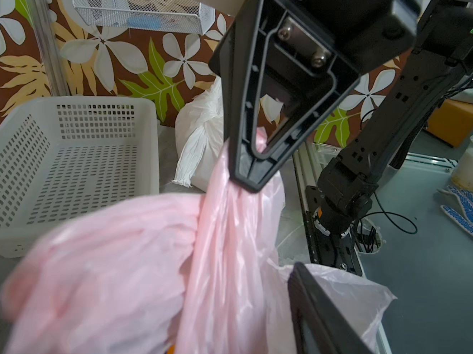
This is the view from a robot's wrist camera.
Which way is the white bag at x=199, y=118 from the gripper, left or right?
left
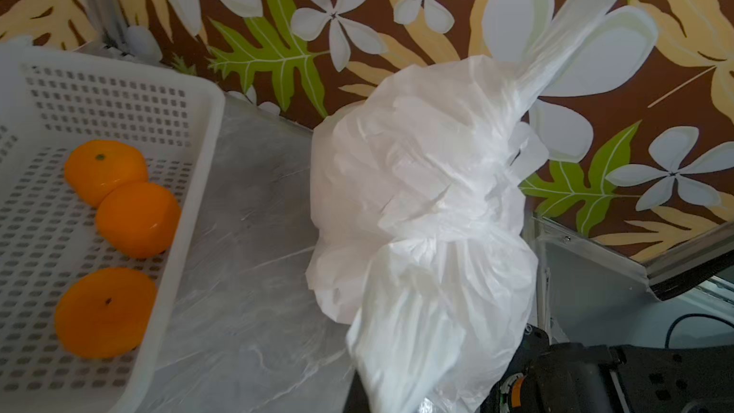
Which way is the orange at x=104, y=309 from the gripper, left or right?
left
